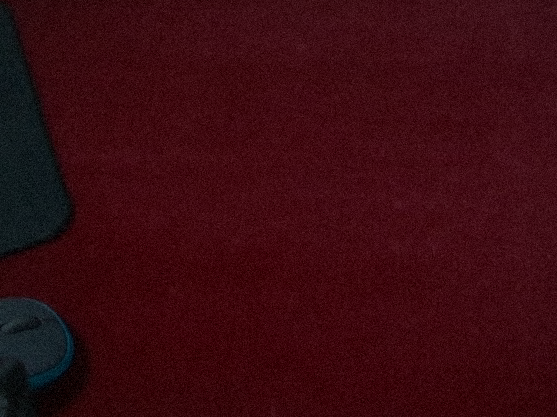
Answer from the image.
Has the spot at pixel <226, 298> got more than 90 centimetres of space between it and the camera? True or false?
False.
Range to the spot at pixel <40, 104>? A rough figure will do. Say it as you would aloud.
Fifty-four centimetres.
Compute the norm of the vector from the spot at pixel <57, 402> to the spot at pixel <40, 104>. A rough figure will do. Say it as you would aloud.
Twenty-three centimetres.
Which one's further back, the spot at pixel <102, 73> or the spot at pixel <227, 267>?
The spot at pixel <102, 73>.
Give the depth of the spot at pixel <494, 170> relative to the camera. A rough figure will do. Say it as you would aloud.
Forty-eight centimetres.
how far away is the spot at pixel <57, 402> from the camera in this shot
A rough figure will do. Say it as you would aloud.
Forty centimetres.
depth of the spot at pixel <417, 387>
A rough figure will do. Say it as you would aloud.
Thirty-nine centimetres.
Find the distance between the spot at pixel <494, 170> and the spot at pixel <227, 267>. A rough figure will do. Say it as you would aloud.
Seventeen centimetres.
